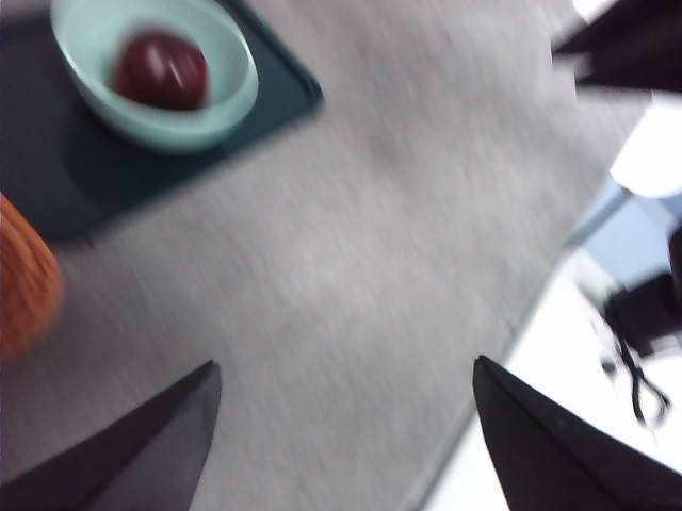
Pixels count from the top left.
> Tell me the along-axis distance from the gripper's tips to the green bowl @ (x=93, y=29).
26.2 centimetres
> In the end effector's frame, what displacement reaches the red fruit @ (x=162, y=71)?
12.3 centimetres to the left, 7.3 centimetres up and 23.4 centimetres forward
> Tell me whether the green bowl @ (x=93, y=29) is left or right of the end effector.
left
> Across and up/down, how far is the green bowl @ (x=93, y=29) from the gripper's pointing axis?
17.7 centimetres to the left and 10.0 centimetres up
